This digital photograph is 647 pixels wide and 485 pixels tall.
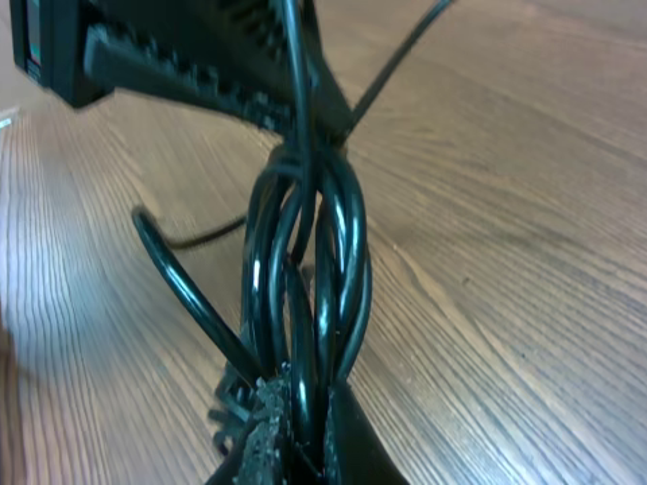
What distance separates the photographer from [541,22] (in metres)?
0.537

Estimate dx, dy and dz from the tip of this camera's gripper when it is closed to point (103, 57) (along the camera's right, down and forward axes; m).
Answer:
(-0.064, -0.089, 0.032)

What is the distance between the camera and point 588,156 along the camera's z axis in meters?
0.390

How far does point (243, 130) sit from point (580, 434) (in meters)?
0.463

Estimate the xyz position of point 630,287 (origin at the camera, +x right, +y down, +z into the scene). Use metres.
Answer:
(0.218, 0.032, 0.309)

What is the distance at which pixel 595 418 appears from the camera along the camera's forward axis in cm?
26.6

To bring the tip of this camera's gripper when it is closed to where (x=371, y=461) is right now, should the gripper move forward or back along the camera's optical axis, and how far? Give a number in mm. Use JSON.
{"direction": "back", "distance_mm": 35}

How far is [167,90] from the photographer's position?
13.4 centimetres

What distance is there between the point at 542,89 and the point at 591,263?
0.734ft

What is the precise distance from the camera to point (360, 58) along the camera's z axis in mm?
586

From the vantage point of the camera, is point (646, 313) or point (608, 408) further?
point (646, 313)

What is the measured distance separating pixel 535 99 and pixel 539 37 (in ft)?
0.406

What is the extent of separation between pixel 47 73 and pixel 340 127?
0.321 feet

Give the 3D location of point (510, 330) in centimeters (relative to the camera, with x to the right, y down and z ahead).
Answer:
(13.3, 6.3, 31.1)

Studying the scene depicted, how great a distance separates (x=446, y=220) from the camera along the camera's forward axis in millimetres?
384

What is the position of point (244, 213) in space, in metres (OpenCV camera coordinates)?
(-0.082, -0.030, 0.454)

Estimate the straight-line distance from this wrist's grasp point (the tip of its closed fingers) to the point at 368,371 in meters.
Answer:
0.234

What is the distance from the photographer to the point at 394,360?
319mm

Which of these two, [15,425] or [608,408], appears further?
[15,425]

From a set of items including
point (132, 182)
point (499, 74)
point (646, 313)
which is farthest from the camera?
point (132, 182)

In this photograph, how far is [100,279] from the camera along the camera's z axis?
1.471ft

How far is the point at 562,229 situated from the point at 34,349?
0.485 m

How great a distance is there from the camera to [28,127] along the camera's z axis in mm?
714

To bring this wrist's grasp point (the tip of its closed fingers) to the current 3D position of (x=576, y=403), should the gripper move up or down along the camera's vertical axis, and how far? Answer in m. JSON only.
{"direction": "down", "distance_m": 0.067}

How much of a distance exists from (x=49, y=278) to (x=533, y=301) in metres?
0.476

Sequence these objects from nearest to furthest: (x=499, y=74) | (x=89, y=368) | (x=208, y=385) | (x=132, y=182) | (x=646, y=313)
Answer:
(x=646, y=313), (x=208, y=385), (x=89, y=368), (x=499, y=74), (x=132, y=182)

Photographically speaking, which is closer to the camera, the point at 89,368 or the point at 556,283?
the point at 556,283
